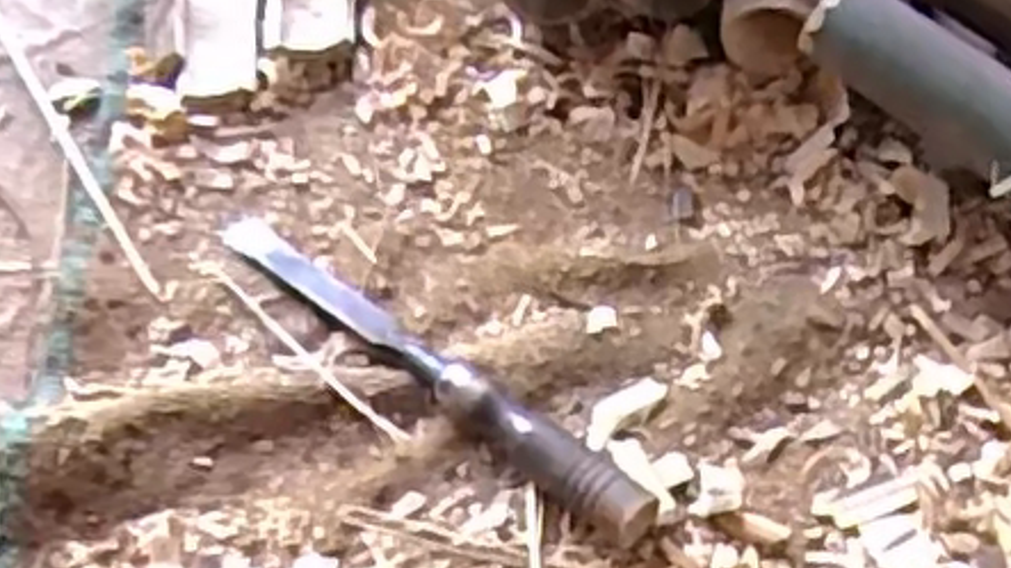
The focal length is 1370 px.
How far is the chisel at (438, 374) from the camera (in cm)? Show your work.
Opposite edges: (244, 218), (651, 535)
Real size ≈ 22.9 cm
Size in pixels = √((651 - 244)² + (535 - 218)²) = 516 px
Distance from the camera = focal length × real size / size in pixels = 1370 × 22.9 / 516 = 60.8 cm
